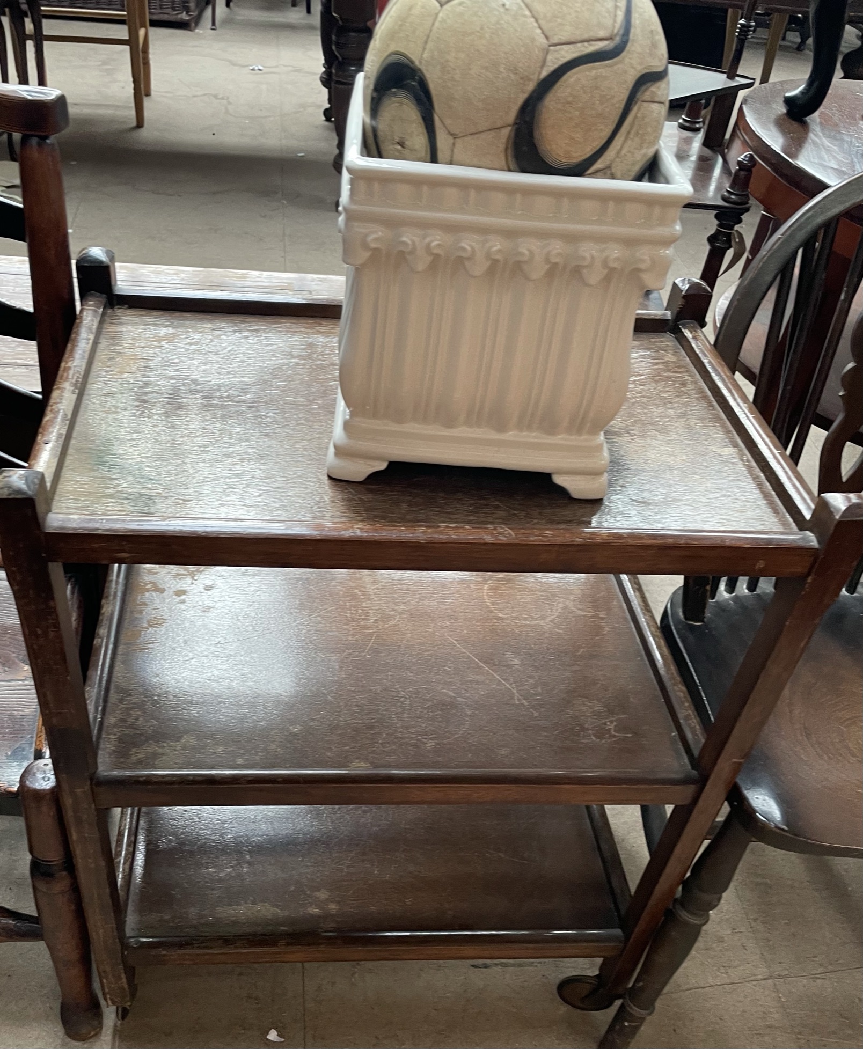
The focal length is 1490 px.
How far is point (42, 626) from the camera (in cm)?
110.7
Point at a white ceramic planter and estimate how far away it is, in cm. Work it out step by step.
Position in the image: (491, 313)
Endpoints: (327, 461), (673, 162)
Size in pixels = sqrt((673 - 327)^2 + (461 - 162)^2) = 457 px
True size ≈ 33.3 cm
Depth = focal length * true size / size in pixels = 1490 * 33.3 / 457 = 108.6 cm
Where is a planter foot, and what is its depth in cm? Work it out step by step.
Position in the image: (351, 466)
Endpoints: (326, 465), (385, 469)
Size in pixels = sqrt((385 - 326)^2 + (469 - 465)^2) = 59 px
True size ≈ 4.6 cm
Depth = focal length * true size / size in pixels = 1490 * 4.6 / 59 = 116.2 cm
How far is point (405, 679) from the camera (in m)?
1.381
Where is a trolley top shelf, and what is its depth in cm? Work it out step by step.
Position in the image: (263, 438)
Endpoints: (49, 412), (811, 507)
Size in pixels = sqrt((811 - 49)^2 + (507 - 412)^2) = 768 px
True size ≈ 60.4 cm
Depth = focal length * true size / size in pixels = 1490 * 60.4 / 768 = 117.2 cm
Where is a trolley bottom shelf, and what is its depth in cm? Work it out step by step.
Position in the image: (371, 885)
Endpoints: (124, 885), (623, 880)
Size in pixels = sqrt((623 - 124)^2 + (885 - 880)^2) = 499 px
True size ≈ 50.1 cm
Depth = focal length * true size / size in pixels = 1490 * 50.1 / 499 = 149.6 cm
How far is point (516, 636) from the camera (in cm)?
146.7
